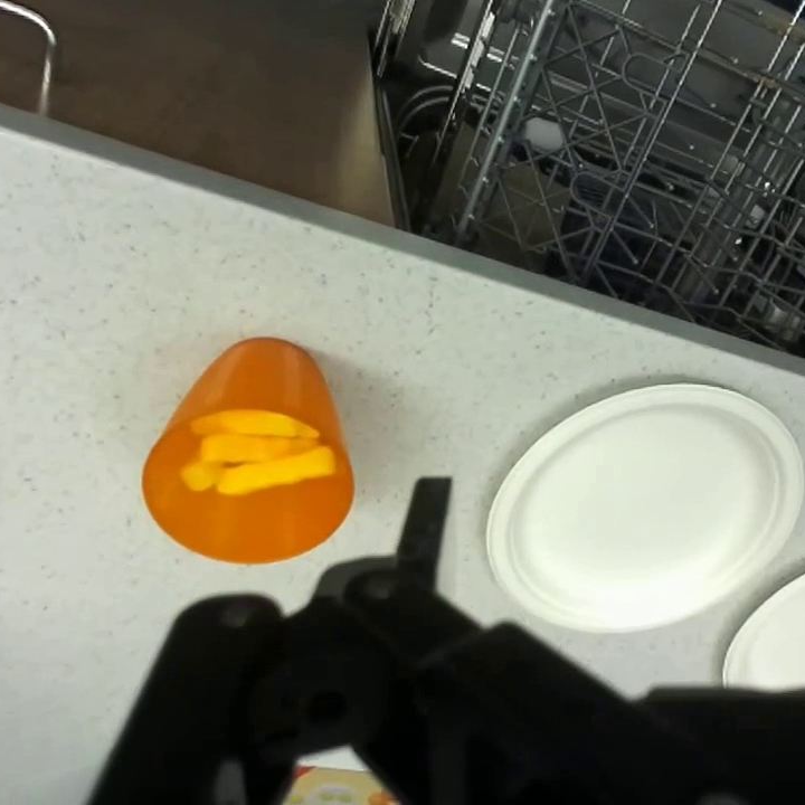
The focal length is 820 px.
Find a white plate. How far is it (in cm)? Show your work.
Pixel: (647, 495)
Opposite edges: (499, 581), (789, 436)
Apparent span = sqrt((789 - 499)^2 + (581 - 436)^2) = 324 px
Physical span: about 18.2 cm
Distance = focal length * physical span / apparent span = 820 * 18.2 / 324 = 46.1 cm
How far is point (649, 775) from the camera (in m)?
0.07
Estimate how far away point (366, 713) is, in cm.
11.7
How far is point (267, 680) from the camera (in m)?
0.10
